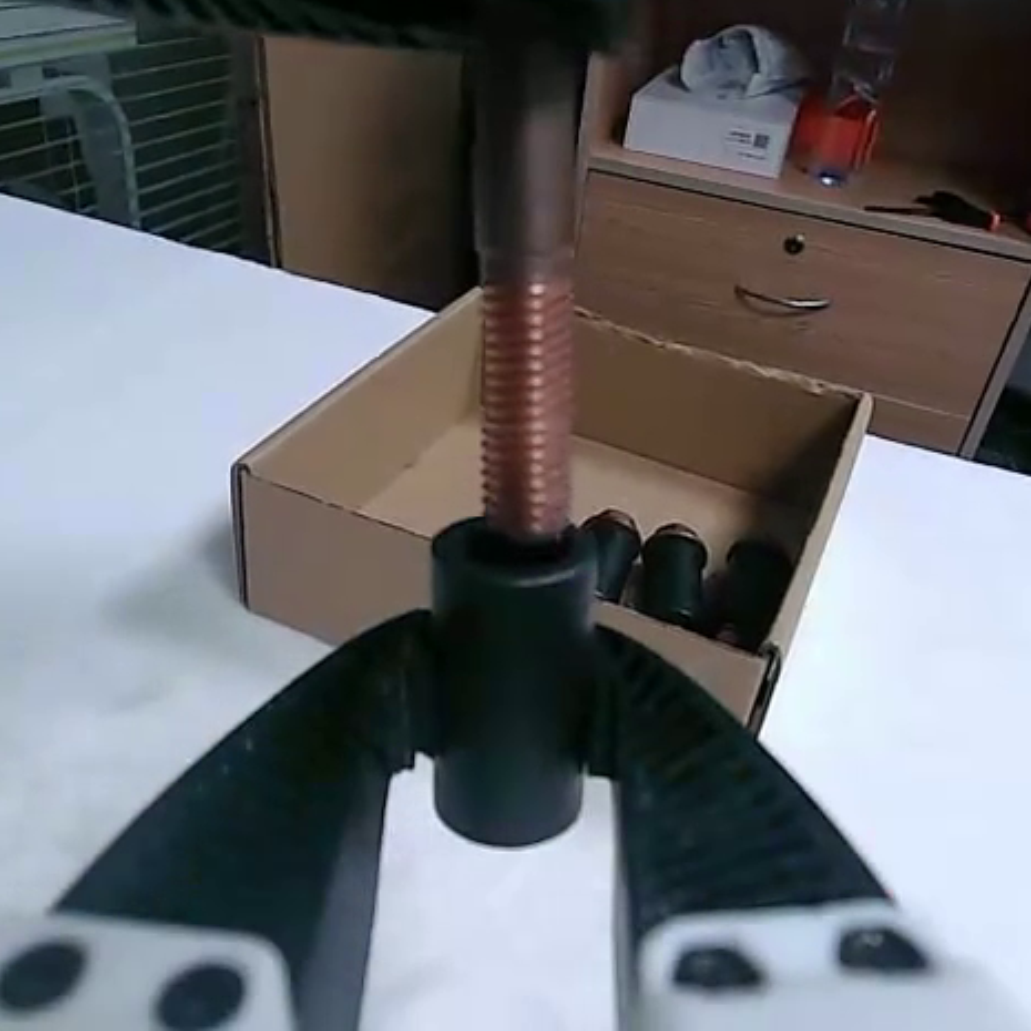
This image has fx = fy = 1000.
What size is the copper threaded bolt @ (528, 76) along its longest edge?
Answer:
5.4 cm
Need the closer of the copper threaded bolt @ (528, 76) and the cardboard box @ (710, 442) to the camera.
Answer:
the copper threaded bolt
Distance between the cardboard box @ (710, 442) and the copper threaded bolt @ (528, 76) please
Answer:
28.2 cm
